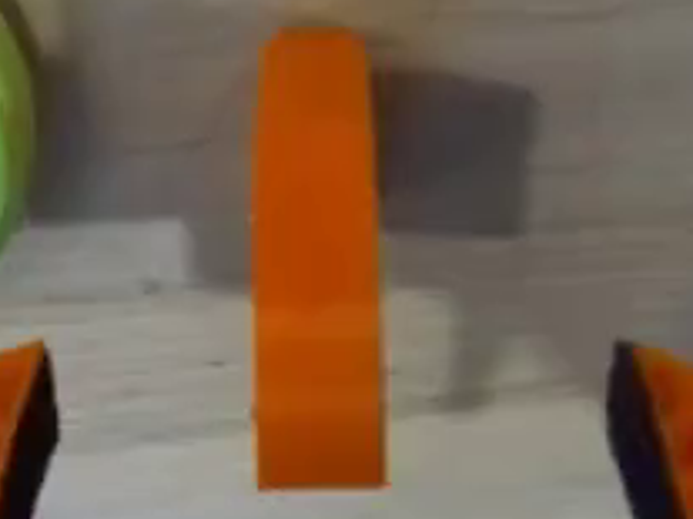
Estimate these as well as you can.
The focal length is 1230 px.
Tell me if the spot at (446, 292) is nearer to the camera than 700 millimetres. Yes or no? yes
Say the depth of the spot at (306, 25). 236 millimetres
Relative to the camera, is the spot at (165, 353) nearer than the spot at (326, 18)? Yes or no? no
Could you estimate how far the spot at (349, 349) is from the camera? 180 millimetres
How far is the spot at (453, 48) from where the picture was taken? 240 millimetres
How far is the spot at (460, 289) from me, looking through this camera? 267 millimetres
